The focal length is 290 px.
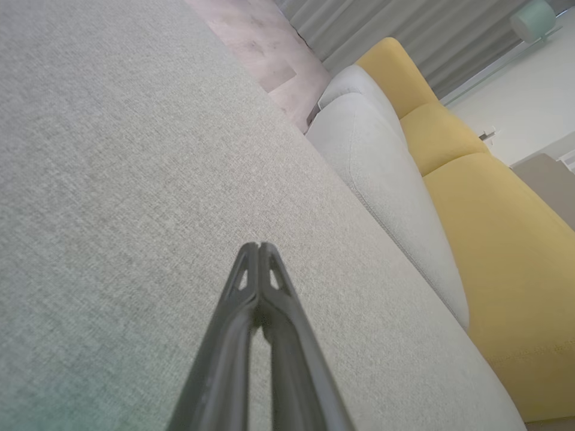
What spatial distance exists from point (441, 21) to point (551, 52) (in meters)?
1.049

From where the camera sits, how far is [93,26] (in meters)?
0.186

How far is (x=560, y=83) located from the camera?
2077 millimetres

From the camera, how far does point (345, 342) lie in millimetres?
209

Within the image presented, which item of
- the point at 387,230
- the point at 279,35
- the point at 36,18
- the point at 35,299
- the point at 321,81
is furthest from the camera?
the point at 321,81

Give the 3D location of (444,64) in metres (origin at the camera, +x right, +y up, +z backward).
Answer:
(1.652, 1.598, -3.284)

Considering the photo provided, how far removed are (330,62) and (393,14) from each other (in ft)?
2.400

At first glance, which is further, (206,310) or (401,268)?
(401,268)

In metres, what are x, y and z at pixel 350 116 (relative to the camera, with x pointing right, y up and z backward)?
(0.219, 0.348, -1.070)

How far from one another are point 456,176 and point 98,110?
1611 mm

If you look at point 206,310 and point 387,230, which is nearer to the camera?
point 206,310

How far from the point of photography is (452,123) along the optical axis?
1.977 m

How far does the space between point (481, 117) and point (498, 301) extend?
2.147 metres

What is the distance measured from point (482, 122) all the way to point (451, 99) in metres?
0.974

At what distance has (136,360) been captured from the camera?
10.7 centimetres

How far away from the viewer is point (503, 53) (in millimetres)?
3157

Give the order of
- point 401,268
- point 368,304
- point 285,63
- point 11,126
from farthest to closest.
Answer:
point 285,63 → point 401,268 → point 368,304 → point 11,126

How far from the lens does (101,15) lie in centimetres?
19.9

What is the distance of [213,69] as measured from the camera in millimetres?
287

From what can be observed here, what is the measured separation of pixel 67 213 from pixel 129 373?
0.231 feet

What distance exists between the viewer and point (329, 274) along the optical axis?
23.6 centimetres

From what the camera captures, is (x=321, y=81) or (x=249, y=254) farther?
(x=321, y=81)

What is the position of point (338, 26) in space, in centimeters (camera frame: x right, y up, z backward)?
(53.9, 202.4, -323.7)
